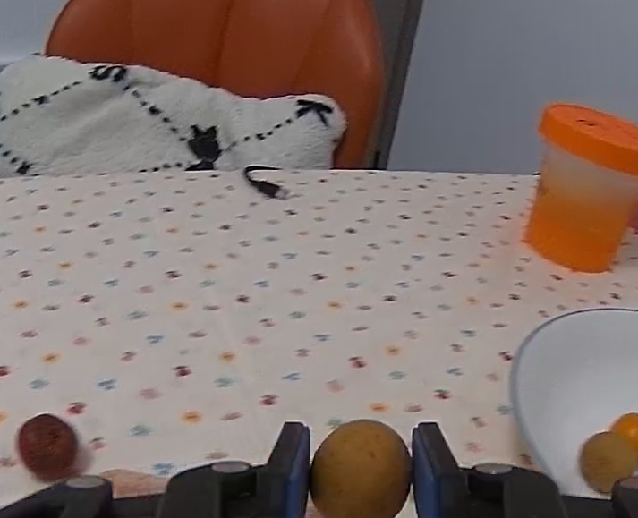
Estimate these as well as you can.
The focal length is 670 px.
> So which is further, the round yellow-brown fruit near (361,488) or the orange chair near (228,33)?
The orange chair
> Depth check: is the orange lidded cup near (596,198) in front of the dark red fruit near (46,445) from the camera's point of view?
No
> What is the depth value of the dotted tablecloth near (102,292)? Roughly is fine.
14in
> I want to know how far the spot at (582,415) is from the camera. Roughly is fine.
12in
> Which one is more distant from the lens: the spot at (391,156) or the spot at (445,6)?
The spot at (391,156)
